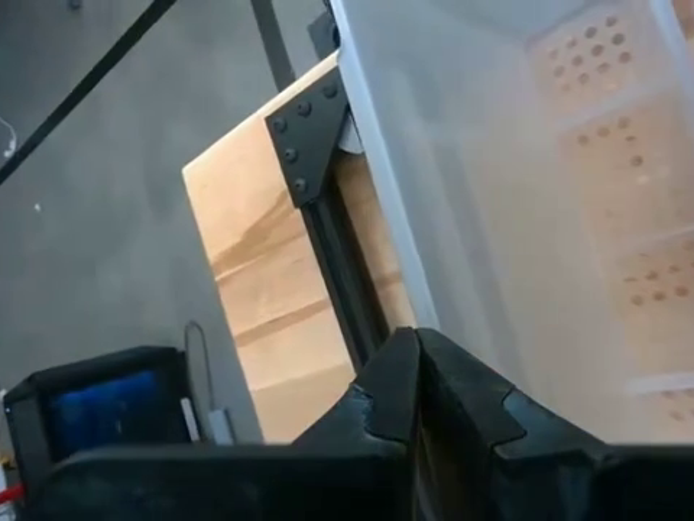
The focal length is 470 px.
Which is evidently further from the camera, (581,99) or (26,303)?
(26,303)

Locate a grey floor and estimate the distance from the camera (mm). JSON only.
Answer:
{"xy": [57, 246], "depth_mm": 2036}

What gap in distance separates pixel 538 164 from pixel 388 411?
0.180m

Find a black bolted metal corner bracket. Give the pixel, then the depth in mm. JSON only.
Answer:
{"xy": [304, 139], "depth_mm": 266}

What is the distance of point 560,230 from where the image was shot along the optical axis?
0.209m

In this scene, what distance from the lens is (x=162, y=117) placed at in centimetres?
160.0

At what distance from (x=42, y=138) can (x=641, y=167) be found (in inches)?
91.95

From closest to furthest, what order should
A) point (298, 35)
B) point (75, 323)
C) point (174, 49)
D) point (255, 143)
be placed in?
1. point (255, 143)
2. point (298, 35)
3. point (174, 49)
4. point (75, 323)

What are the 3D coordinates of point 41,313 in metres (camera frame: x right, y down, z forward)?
(-1.355, 0.235, 2.153)

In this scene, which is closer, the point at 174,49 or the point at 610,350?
the point at 610,350

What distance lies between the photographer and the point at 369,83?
0.135 metres

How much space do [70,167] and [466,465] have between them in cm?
220.2

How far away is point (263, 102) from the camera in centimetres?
135.6

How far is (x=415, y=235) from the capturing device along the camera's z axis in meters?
0.128

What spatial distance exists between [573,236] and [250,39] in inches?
53.60

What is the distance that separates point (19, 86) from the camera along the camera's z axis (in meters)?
2.067

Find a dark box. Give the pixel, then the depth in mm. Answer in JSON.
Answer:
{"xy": [106, 398], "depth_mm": 1473}

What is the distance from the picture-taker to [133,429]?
4.942 feet

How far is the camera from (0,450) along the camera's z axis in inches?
95.67

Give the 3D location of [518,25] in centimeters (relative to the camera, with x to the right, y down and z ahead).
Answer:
(8.2, -11.3, 22.0)
